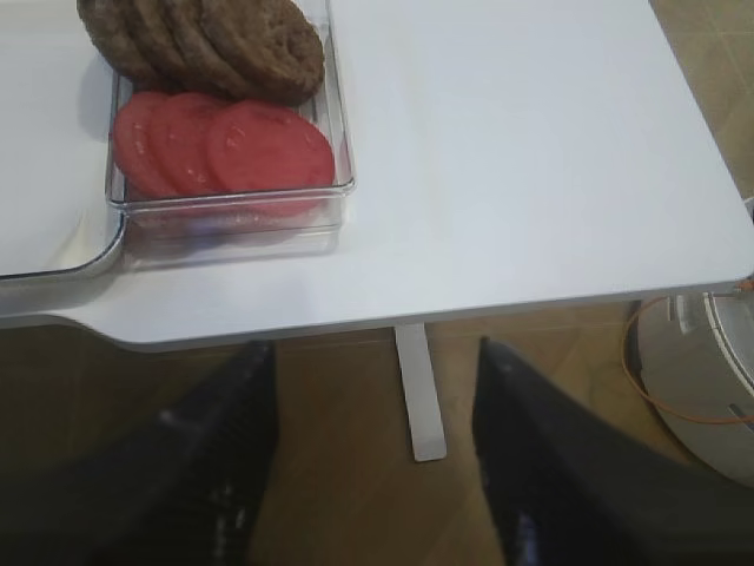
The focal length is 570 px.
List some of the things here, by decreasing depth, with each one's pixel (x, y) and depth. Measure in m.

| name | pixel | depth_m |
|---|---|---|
| metal tray | [57, 103] | 0.384 |
| brown burger patty | [271, 44] | 0.370 |
| red round patty | [252, 145] | 0.347 |
| brown burger patty | [183, 17] | 0.340 |
| brown burger patty | [146, 24] | 0.336 |
| clear plastic container | [207, 217] | 0.330 |
| red round patty | [178, 129] | 0.330 |
| brown burger patty | [104, 21] | 0.323 |
| red round patty | [133, 156] | 0.309 |

